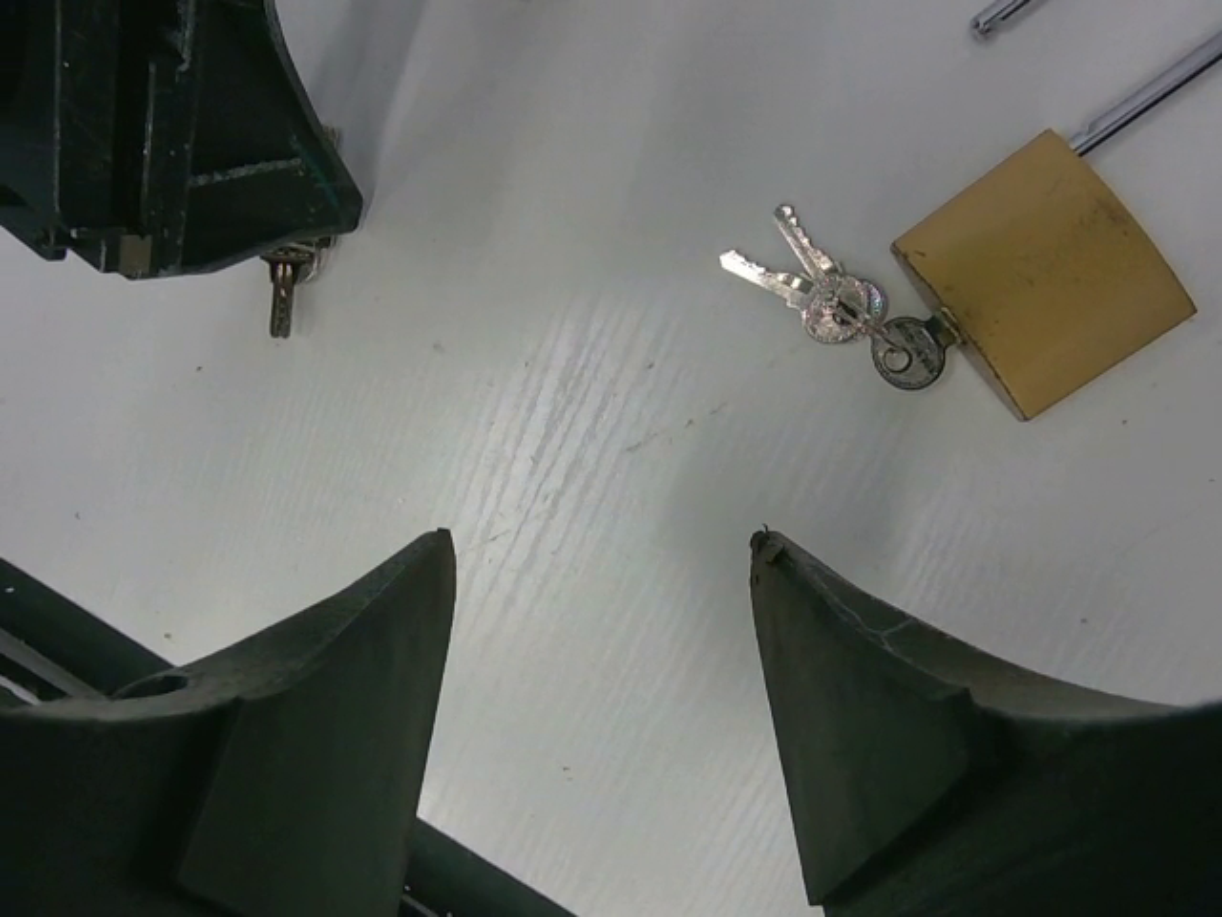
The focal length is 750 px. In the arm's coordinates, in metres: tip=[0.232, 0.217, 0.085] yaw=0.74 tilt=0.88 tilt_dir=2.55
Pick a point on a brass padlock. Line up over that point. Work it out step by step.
Brass padlock: at (1041, 268)
Going straight down, the gripper lands at: (672, 507)
Offset right in the picture ~ 0.093 m
Offset up in the picture ~ 0.062 m
Picture right, in the arm's axes = (cos(yaw), sin(yaw)) = (cos(0.74), sin(0.74)) = (0.738, 0.674)
Picture up, in the arm's axes = (-sin(yaw), cos(yaw)) = (-0.674, 0.738)
Move = offset right * picture right + offset up * picture up = 0.093 * (0.738, 0.674) + 0.062 * (-0.674, 0.738) = (0.027, 0.108) m
New position = tip + move = (0.232, 0.217) + (0.027, 0.108) = (0.259, 0.325) m
Length of the move = sqrt(0.027**2 + 0.108**2) = 0.111 m
Lined up to begin with (within 0.02 m)? 0.111 >= 0.02, so no
